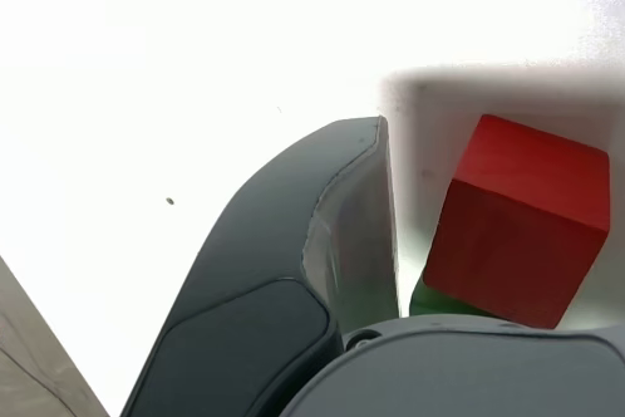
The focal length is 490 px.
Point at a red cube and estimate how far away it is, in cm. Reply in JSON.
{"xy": [525, 220], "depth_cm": 11.8}
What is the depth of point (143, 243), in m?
0.269
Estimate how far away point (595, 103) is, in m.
0.141
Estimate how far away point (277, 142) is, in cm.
19.4
